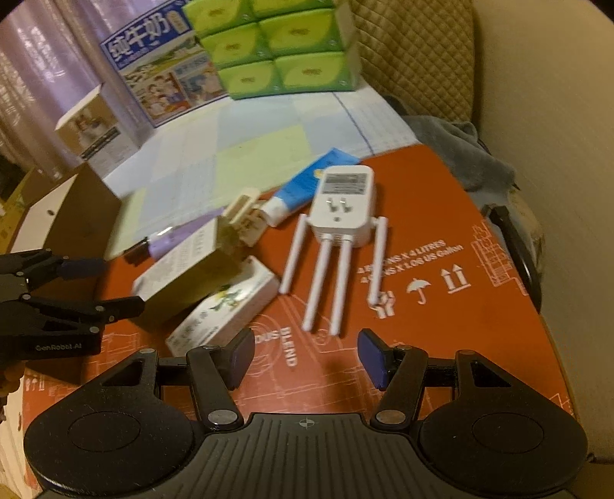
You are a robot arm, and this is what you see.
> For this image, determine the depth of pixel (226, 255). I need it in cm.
24.4 cm
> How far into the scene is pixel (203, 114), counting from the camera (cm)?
53.5 cm
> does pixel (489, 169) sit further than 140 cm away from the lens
no
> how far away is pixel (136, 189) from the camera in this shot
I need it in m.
0.459 m
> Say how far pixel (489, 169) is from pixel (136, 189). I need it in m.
0.770 m
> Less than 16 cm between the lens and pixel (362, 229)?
no
